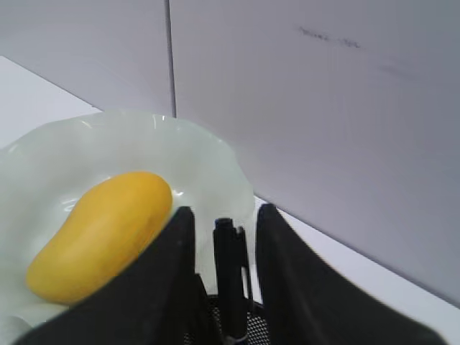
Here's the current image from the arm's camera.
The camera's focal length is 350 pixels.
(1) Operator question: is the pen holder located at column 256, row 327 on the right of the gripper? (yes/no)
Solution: Yes.
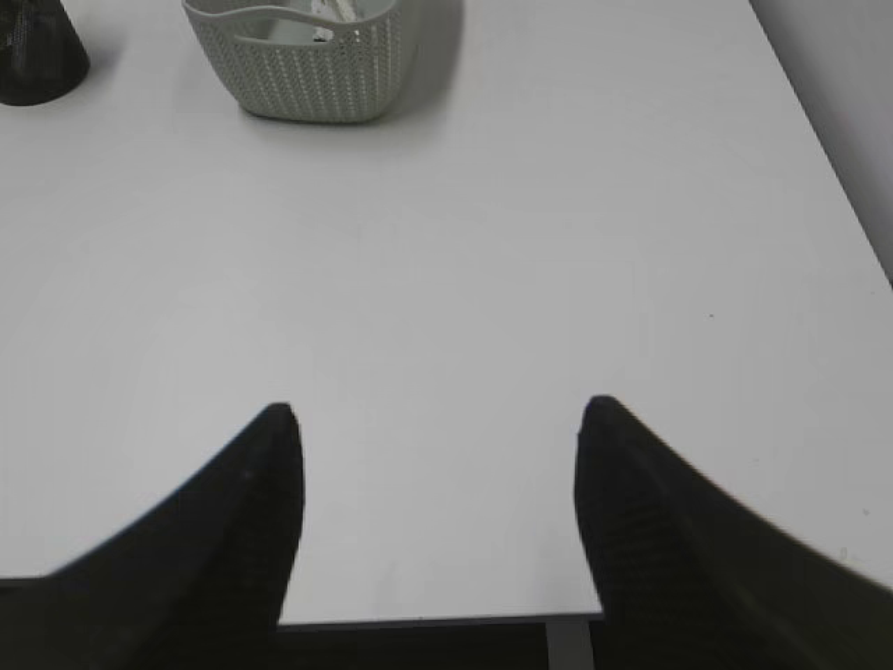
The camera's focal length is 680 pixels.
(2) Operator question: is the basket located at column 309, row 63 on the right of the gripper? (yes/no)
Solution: No.
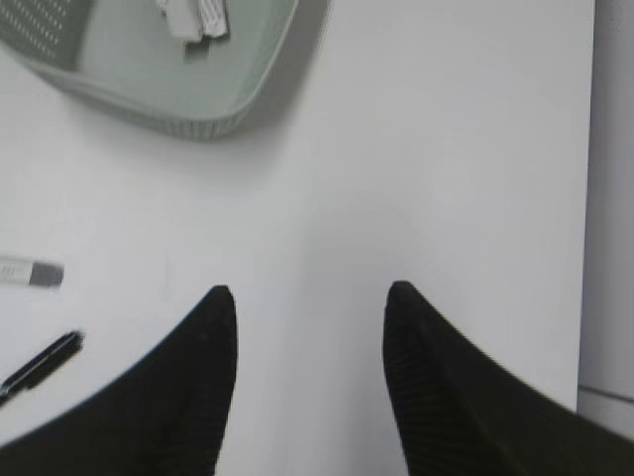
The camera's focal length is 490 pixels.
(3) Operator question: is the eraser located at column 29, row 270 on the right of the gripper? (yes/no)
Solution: No.
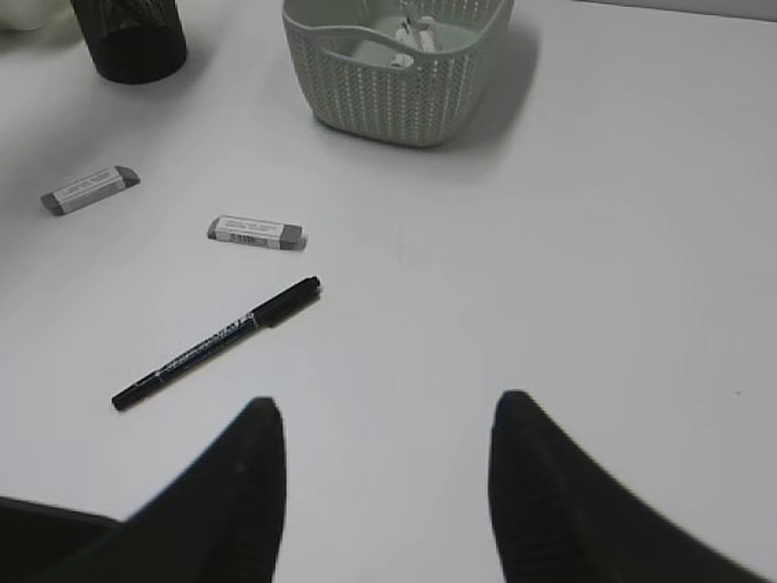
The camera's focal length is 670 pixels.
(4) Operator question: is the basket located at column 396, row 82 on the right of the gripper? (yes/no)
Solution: Yes.
